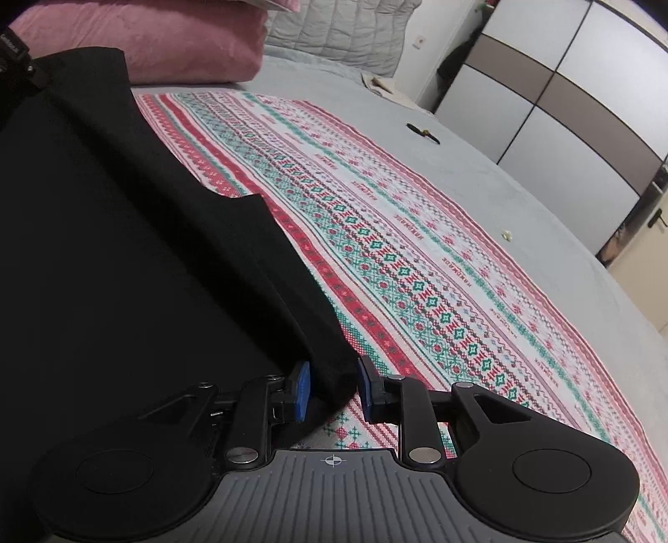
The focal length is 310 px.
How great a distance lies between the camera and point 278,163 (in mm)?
297

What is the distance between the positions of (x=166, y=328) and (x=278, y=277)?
0.078 metres

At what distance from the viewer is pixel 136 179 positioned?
0.153 metres

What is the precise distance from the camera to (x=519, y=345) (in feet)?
0.781

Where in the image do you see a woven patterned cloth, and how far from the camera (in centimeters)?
[418, 259], 26.6 centimeters

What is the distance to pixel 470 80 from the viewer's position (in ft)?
5.094

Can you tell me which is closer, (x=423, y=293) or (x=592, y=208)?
(x=423, y=293)

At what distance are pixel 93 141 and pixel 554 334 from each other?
474 mm

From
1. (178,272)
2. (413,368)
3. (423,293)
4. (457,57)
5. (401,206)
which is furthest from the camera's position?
(457,57)

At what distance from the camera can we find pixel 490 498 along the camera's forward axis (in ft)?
0.132

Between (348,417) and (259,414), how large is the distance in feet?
0.237

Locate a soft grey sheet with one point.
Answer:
(522,201)

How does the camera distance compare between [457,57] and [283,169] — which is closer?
[283,169]

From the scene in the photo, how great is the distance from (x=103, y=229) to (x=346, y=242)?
17.5 cm

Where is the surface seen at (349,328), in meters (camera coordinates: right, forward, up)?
(0.008, 0.183, -0.025)

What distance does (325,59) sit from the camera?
1040 millimetres

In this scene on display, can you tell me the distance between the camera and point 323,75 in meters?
0.887

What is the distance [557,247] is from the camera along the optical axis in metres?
0.590

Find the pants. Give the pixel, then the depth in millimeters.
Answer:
[104,234], 127 millimeters

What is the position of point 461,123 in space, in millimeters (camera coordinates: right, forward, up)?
(818, 1699, 1068)
